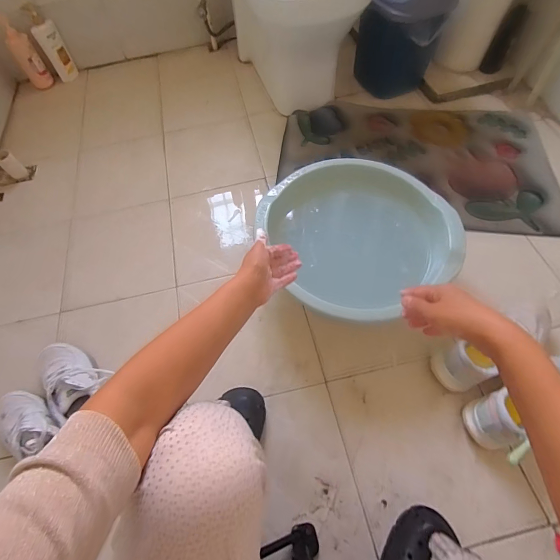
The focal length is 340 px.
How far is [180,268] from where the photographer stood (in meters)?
0.89

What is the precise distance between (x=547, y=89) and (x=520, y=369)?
3.829 feet

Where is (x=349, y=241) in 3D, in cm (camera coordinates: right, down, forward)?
(15.5, -9.4, 78.0)

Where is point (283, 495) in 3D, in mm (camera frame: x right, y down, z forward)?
(2, 390, 685)

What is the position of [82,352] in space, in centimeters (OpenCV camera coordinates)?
(-44.8, 15.9, 76.5)

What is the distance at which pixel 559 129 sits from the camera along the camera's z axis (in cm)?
106.0

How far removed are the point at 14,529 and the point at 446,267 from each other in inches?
27.16

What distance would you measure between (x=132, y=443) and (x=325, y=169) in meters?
0.69

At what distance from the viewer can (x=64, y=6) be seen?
1.05 meters

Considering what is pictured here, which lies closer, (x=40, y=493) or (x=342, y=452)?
(x=40, y=493)

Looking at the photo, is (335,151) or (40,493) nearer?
(40,493)

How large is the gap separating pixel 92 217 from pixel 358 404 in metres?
0.87

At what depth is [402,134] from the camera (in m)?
1.07

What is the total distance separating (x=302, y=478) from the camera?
69.8 cm

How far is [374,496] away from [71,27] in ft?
5.49

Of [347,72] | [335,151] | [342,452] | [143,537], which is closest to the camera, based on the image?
[143,537]

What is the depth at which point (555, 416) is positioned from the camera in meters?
0.29

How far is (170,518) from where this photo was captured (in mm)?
269

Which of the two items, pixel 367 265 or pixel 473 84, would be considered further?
pixel 473 84

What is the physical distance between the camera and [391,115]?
110.3 cm

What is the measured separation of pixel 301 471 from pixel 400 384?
25.9 cm

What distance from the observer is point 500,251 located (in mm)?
894

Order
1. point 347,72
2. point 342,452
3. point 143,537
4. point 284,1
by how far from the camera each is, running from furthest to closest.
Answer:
point 347,72
point 284,1
point 342,452
point 143,537
